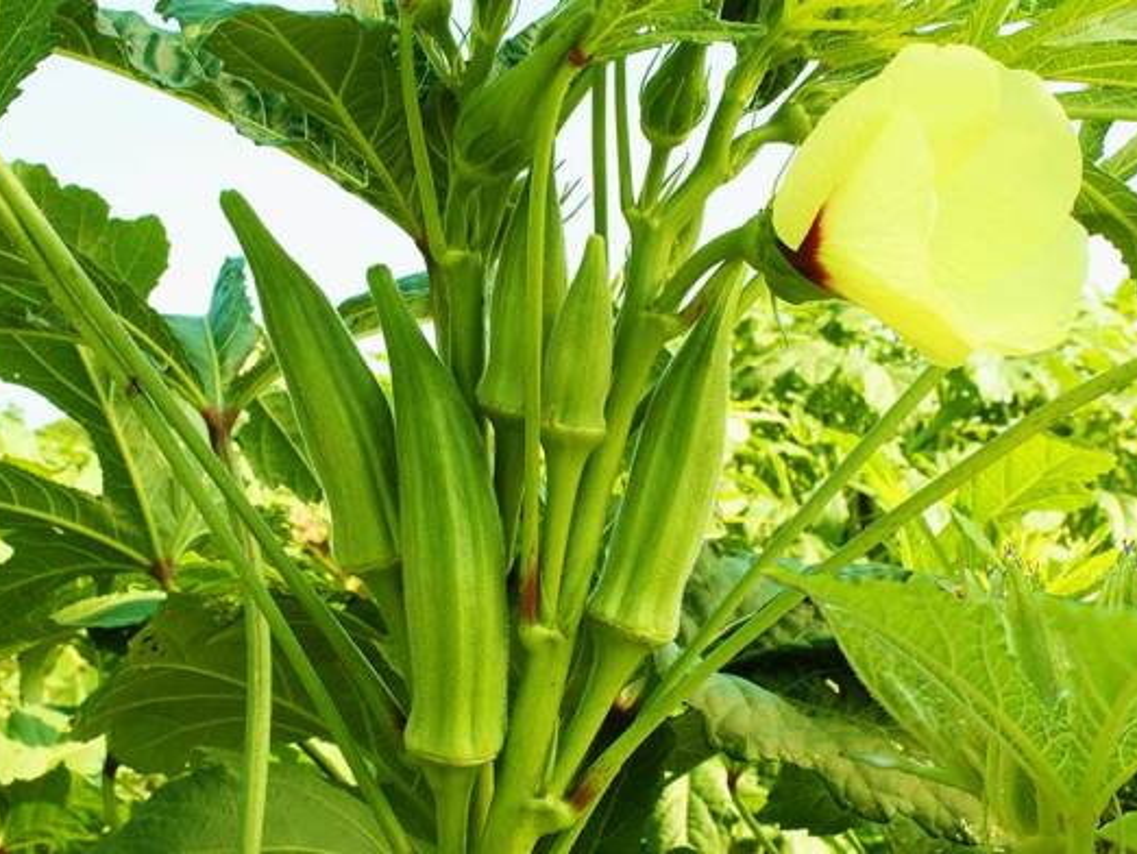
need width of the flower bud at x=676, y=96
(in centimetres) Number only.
1.9

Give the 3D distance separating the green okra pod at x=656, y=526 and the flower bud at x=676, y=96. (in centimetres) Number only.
11.7

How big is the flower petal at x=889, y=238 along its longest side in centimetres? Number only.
5.9

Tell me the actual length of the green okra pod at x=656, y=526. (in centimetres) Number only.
14.4

